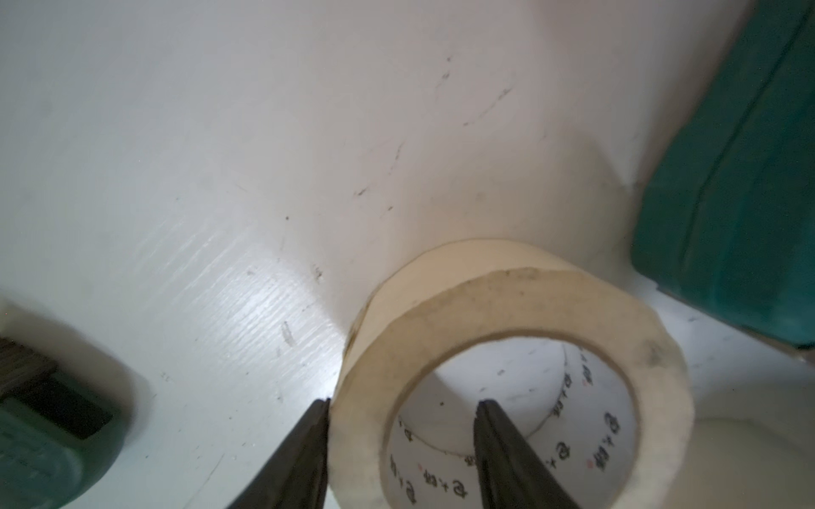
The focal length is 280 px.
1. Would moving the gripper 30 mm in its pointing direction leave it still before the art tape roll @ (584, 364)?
No.
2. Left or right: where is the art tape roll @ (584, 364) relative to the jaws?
right
